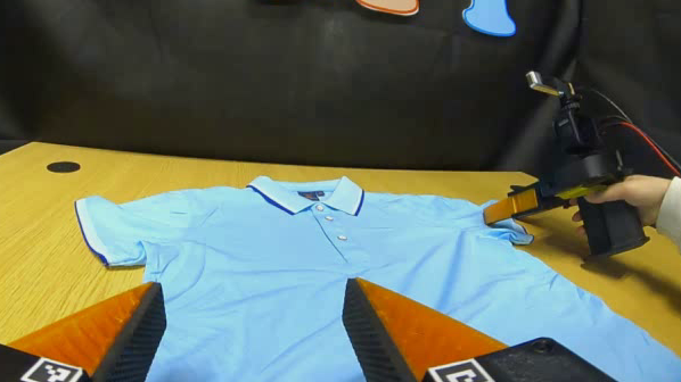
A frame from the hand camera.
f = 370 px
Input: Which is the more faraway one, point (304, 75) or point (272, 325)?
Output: Point (304, 75) is the farther one.
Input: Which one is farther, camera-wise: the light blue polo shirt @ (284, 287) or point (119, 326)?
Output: Looks like the light blue polo shirt @ (284, 287).
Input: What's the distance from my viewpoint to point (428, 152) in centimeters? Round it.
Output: About 73 cm.
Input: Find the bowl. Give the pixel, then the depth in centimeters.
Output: This photo doesn't show any bowl.
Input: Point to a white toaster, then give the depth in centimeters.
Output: This image doesn't seem to have a white toaster in it.
